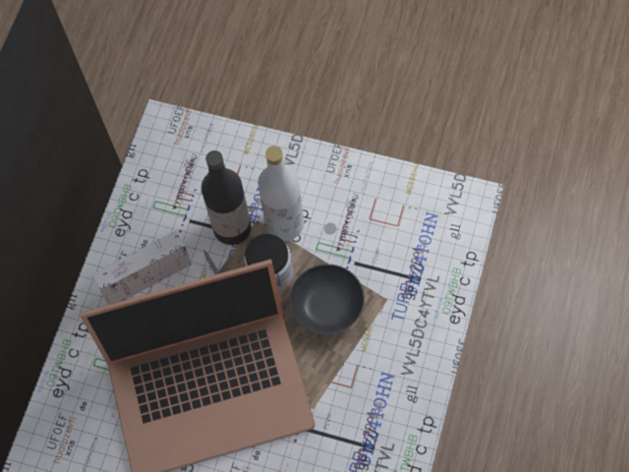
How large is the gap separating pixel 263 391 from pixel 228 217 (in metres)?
0.328

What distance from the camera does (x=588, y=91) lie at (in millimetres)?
3097

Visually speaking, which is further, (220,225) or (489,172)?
(489,172)

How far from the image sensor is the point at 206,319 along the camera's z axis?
7.010 ft

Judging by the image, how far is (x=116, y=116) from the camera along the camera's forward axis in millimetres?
3124

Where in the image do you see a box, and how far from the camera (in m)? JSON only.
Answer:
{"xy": [142, 268], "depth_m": 2.170}

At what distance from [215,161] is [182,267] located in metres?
0.319

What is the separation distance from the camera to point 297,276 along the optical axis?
7.381ft

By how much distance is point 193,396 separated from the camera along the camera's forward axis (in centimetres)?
215.0

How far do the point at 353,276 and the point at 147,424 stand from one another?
0.470 m

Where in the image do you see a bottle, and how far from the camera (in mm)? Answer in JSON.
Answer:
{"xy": [225, 202], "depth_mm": 2106}

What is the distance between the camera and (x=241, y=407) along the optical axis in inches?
84.24

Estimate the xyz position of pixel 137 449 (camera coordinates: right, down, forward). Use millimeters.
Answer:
(-322, 388, 2116)

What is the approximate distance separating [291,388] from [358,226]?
354 mm

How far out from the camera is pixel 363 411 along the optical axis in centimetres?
214.0

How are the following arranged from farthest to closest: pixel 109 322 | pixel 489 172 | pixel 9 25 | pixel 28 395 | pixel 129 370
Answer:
pixel 9 25
pixel 489 172
pixel 28 395
pixel 129 370
pixel 109 322

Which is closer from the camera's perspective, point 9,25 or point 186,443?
point 186,443

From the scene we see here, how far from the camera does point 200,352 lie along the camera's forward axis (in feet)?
7.163

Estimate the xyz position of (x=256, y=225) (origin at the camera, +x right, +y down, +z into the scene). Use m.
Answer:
(-0.115, -0.020, 2.296)
